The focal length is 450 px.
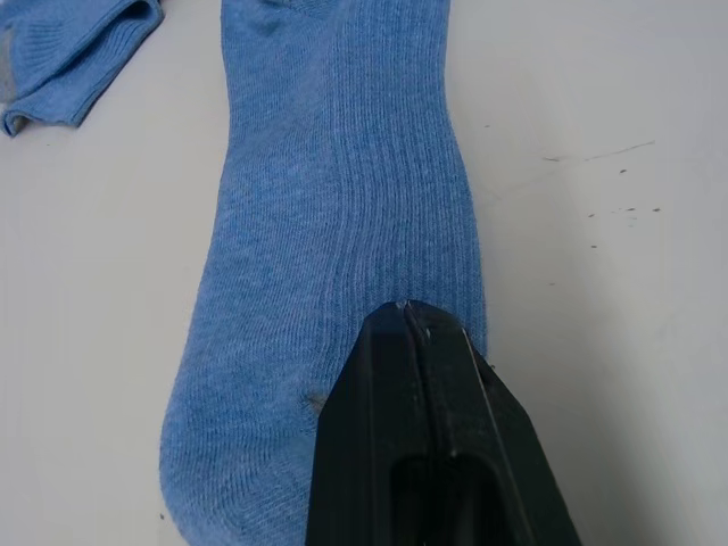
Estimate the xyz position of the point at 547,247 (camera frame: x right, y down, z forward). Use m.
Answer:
(0.041, -0.005, 0.100)

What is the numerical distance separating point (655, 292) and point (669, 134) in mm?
39

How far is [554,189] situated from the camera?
10.5 centimetres

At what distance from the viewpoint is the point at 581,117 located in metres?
0.11

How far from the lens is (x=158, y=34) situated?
0.23 meters

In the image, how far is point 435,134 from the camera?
0.388ft

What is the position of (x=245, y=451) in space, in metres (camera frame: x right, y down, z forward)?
(-0.025, 0.038, 0.094)

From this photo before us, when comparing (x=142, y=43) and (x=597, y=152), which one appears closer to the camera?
(x=597, y=152)

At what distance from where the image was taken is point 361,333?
0.08 metres

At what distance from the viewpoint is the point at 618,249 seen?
0.309ft

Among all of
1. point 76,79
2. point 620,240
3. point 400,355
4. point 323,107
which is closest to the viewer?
point 400,355

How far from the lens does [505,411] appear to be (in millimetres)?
64

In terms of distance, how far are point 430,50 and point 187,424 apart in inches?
4.80

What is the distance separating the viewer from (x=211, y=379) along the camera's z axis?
104 mm

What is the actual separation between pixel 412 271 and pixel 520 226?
27 millimetres

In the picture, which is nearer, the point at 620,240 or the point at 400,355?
the point at 400,355

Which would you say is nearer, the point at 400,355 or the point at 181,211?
the point at 400,355

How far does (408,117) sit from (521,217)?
0.04m

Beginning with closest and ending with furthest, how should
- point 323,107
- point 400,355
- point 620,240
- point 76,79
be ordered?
point 400,355 → point 620,240 → point 323,107 → point 76,79

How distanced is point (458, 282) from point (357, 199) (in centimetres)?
3.3

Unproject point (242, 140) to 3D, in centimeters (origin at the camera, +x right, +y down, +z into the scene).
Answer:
(-3.9, -4.2, 14.6)

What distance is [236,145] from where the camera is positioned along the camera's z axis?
0.15 meters

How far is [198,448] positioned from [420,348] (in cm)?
5.7
